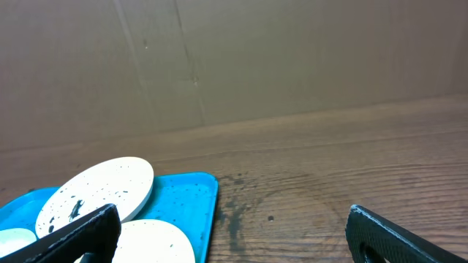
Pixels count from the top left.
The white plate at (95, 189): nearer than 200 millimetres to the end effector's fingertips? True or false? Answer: False
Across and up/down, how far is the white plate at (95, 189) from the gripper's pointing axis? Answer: Left by 252 millimetres, down by 206 millimetres
